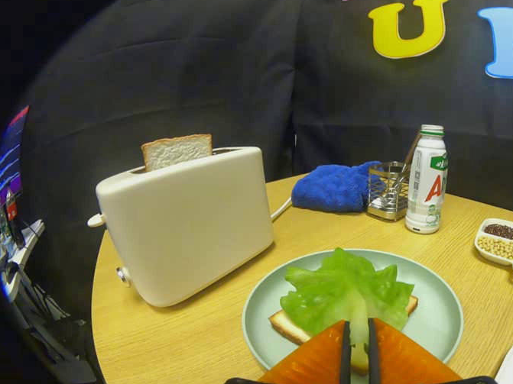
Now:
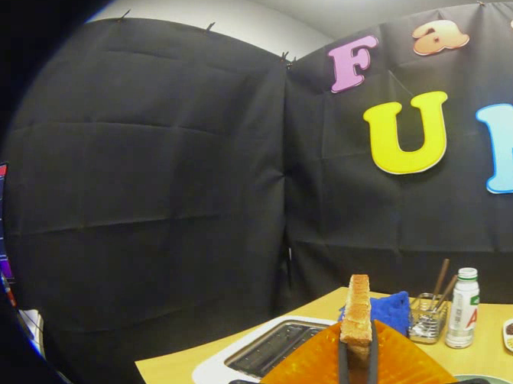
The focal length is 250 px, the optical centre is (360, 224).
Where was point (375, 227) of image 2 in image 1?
[370, 110]
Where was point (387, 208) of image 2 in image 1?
[383, 91]
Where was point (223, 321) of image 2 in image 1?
hidden
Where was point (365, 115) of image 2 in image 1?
[370, 14]
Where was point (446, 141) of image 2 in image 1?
[445, 31]
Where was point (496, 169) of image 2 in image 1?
[496, 56]
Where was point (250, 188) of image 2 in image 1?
[257, 81]
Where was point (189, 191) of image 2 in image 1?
[197, 85]
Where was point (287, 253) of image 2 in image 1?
[293, 141]
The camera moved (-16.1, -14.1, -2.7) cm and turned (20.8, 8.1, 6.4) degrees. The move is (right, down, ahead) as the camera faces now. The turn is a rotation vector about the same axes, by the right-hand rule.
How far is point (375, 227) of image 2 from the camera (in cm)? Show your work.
Same point in image 1: (370, 110)
Lens distortion: too large to triangulate
Estimated depth: about 84.3 cm
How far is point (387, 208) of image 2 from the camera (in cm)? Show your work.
Same point in image 1: (383, 91)
Lens distortion: too large to triangulate
Estimated depth: about 81.7 cm
